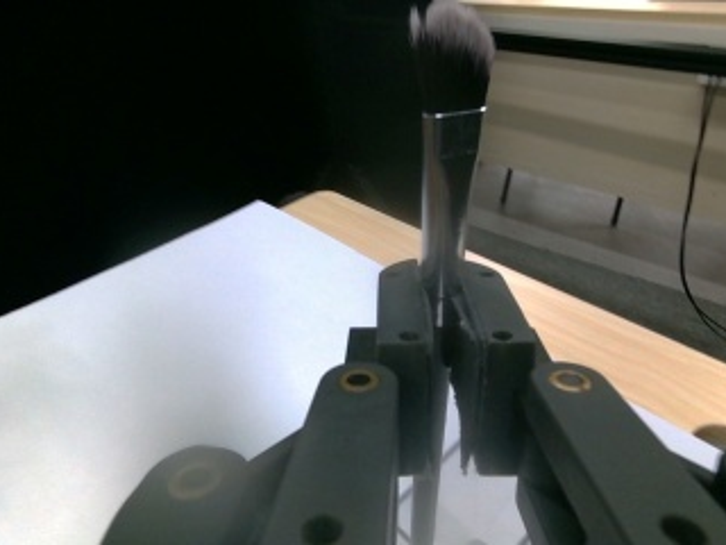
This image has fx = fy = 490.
sensor-to-point (661, 278) distance: 145cm
point (200, 303) distance from viewpoint: 48cm
point (30, 153) z distance from camera: 71cm
excess range of point (520, 101) relative to point (645, 369): 108cm
viewer distance to point (366, 132): 119cm
Euclidean distance point (193, 380) to point (366, 132): 91cm
viewer distance to point (193, 380): 40cm
